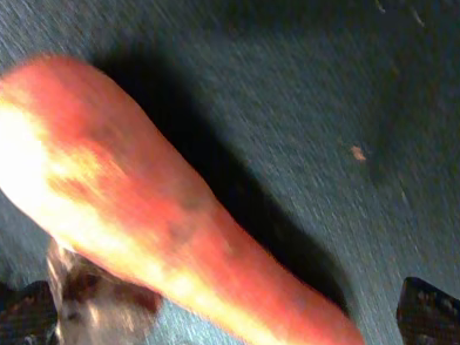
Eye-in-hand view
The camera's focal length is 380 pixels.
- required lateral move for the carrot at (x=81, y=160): Left
